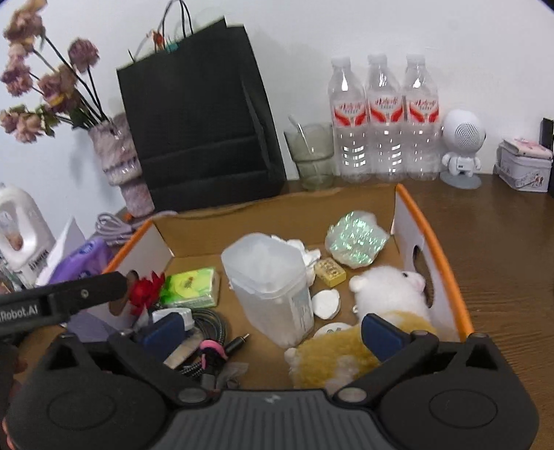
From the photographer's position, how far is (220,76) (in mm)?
371

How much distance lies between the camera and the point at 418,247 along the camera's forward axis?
0.227 meters

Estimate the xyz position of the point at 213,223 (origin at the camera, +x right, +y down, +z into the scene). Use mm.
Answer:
(-81, -2, 346)

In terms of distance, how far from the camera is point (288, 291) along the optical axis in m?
0.188

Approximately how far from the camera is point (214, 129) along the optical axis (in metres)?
0.420

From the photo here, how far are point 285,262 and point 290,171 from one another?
0.365 meters

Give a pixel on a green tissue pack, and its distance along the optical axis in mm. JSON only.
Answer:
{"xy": [192, 281], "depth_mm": 297}

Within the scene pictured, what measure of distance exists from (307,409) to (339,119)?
44.1 centimetres

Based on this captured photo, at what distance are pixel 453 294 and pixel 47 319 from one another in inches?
9.37

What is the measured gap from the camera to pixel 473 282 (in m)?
0.229

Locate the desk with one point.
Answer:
(511, 243)

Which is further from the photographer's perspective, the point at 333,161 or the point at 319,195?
the point at 333,161

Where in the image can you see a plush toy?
(382, 310)

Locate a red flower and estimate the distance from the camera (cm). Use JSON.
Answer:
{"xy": [143, 289], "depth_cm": 27.0}

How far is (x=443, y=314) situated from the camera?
0.507 feet

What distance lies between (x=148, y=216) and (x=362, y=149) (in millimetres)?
464

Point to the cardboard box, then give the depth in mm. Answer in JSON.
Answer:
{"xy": [452, 280], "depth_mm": 153}

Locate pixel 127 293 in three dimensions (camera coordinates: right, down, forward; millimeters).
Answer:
(-180, 79, 286)

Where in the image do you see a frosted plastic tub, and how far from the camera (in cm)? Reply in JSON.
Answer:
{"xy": [269, 280], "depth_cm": 18.9}

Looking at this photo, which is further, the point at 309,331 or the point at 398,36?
the point at 398,36

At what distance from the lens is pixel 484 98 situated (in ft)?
1.164

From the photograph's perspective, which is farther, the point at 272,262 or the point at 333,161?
the point at 333,161

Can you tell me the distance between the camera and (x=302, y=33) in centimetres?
39.4
